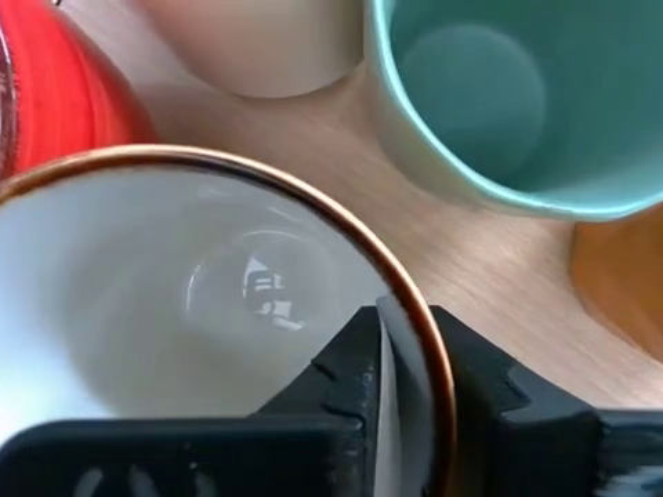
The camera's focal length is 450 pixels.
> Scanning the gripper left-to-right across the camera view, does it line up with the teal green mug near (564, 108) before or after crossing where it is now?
after
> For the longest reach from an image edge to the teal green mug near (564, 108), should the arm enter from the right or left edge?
left
